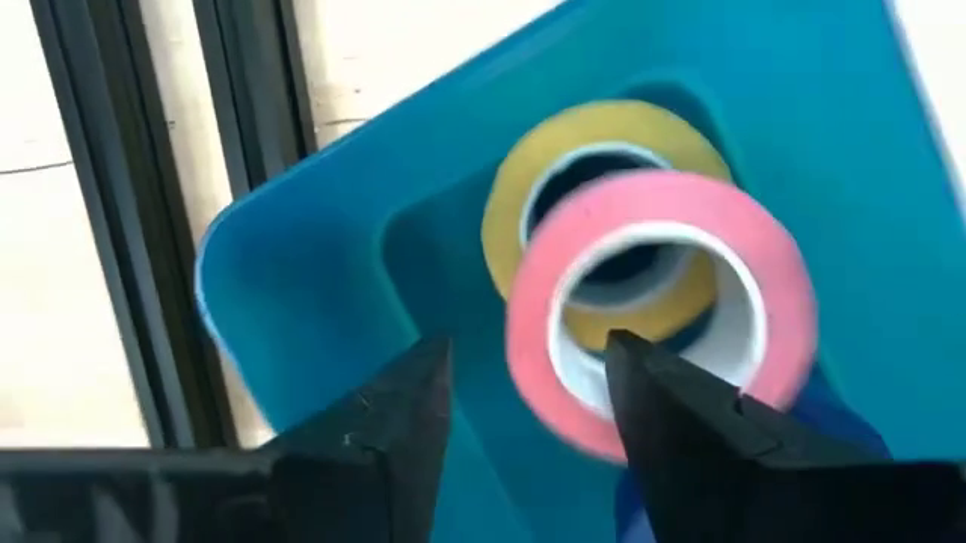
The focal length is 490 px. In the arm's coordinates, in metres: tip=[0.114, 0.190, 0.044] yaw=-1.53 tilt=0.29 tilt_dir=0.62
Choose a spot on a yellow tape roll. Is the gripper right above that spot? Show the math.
Yellow tape roll: at (609, 128)
Spot straight below the gripper: (531, 361)
Gap right in the picture ≈ 0.017 m
Gap up in the picture ≈ 0.052 m
Picture right, in the arm's axes = (cos(yaw), sin(yaw)) = (cos(-1.53), sin(-1.53)) = (0.041, -0.999)
Picture up, in the arm's axes = (-sin(yaw), cos(yaw)) = (0.999, 0.041)
Move = gap right · picture right + gap up · picture up = 0.017 · (0.041, -0.999) + 0.052 · (0.999, 0.041) = (0.053, -0.015) m
Target = tip + move = (0.114, 0.190) + (0.053, -0.015) = (0.167, 0.175) m
Length of the move = √(0.053² + (-0.015)²) = 0.055 m
Lined up (within 0.02 m)? 0.055 ≥ 0.02, so no
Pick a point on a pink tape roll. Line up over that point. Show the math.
Pink tape roll: at (652, 205)
Spot straight below the gripper: (531, 361)
Gap right in the picture ≈ 0.023 m
Gap up in the picture ≈ 0.034 m
Picture right, in the arm's axes = (cos(yaw), sin(yaw)) = (cos(-1.53), sin(-1.53)) = (0.041, -0.999)
Picture up, in the arm's axes = (-sin(yaw), cos(yaw)) = (0.999, 0.041)
Move = gap right · picture right + gap up · picture up = 0.023 · (0.041, -0.999) + 0.034 · (0.999, 0.041) = (0.035, -0.022) m
Target = tip + move = (0.114, 0.190) + (0.035, -0.022) = (0.149, 0.168) m
Length of the move = √(0.035² + (-0.022)²) = 0.041 m
Lined up before moving (within 0.02 m)? 0.041 ≥ 0.02, so no
